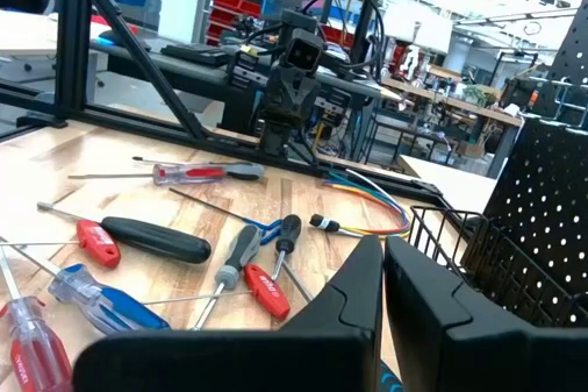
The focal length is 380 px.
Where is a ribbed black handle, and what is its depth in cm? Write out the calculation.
Pixel: (170, 243)
Edge pixels: (102, 224), (210, 254)
Size in pixels = sqrt((210 - 102)**2 + (254 - 224)**2) = 112 px
Real size ~ 10.9 cm
Depth = focal length * real size / size in pixels = 380 * 10.9 / 112 = 37.0 cm
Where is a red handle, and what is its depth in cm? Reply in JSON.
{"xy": [94, 239], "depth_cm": 34.1}
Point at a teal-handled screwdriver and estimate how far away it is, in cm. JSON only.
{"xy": [115, 313], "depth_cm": 26.5}
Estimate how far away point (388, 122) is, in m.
2.85
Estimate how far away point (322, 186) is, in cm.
65.2
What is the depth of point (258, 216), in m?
0.49
